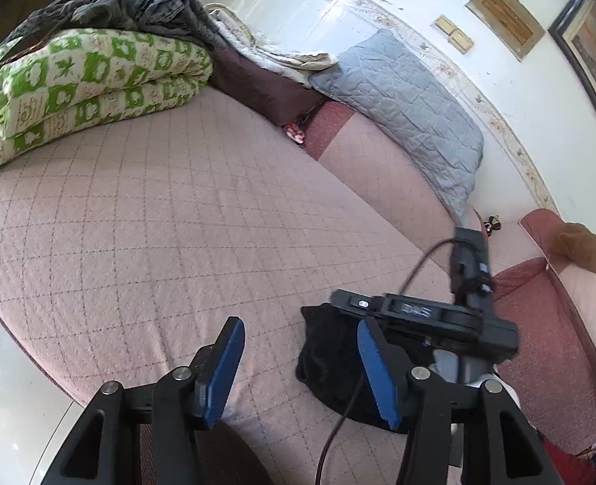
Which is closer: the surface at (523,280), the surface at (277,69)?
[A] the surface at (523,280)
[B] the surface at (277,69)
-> [B] the surface at (277,69)
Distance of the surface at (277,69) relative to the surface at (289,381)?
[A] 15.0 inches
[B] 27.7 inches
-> [B] 27.7 inches
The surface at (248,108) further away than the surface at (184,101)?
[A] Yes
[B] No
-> [A] Yes
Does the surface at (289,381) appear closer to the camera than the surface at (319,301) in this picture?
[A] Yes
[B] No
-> [A] Yes
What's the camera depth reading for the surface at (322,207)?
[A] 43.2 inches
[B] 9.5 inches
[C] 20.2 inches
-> [C] 20.2 inches
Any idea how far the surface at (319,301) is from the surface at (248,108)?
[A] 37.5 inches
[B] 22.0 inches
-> [B] 22.0 inches
